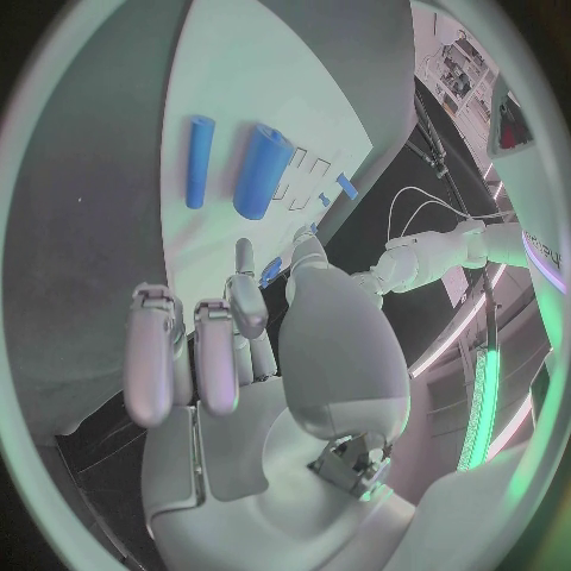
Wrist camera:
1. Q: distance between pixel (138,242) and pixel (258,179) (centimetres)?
10.2 cm
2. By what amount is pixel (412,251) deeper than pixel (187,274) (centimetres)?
13.5 cm
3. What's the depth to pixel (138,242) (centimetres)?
9.5 cm
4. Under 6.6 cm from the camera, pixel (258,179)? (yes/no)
no
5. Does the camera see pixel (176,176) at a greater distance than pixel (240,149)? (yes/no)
no
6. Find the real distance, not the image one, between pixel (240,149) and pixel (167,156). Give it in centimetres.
5.5 cm
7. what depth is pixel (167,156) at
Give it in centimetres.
7.0 cm
